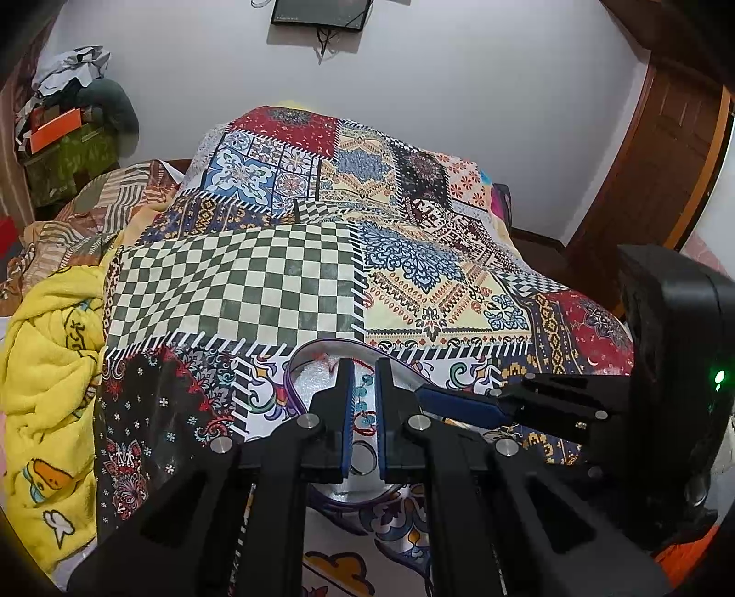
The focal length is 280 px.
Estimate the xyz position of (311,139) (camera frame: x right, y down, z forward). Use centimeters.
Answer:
(-12.6, -34.5, 54.4)

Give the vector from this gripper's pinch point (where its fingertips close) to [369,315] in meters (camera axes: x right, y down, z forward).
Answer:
(0.001, -0.019, 0.093)

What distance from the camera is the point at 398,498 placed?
13.8 centimetres

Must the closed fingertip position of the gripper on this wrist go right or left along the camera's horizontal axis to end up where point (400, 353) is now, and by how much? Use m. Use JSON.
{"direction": "right", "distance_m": 0.025}

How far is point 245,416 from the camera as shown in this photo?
153mm

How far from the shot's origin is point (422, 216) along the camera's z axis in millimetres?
553

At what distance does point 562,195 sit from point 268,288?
7.026 ft

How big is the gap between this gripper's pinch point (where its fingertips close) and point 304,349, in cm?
5.0

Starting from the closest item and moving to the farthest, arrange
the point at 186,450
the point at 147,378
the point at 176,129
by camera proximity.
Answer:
the point at 186,450, the point at 147,378, the point at 176,129

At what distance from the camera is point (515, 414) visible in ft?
0.400

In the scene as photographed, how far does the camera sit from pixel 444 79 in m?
1.031

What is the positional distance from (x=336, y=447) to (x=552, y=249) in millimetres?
2404

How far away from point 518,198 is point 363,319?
1.825m

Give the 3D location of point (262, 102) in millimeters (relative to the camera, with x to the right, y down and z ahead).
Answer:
(-496, -906, 1021)

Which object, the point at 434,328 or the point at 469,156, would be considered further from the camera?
the point at 469,156

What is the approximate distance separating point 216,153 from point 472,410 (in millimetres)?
533

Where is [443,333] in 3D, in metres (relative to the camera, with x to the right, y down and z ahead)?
(0.061, 0.031, 0.224)

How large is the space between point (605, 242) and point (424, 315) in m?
2.048

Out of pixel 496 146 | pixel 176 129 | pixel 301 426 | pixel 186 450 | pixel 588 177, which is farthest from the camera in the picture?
pixel 588 177

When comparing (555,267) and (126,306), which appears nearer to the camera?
(126,306)

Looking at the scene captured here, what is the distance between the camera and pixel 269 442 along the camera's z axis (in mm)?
68

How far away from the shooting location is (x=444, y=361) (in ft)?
0.716

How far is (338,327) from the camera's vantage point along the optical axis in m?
0.215

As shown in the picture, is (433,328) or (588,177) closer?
(433,328)

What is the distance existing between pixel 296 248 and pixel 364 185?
1.165 ft

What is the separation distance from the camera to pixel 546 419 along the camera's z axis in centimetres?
11.1

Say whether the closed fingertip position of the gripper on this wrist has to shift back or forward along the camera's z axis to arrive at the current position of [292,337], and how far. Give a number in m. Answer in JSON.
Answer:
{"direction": "forward", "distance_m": 0.070}
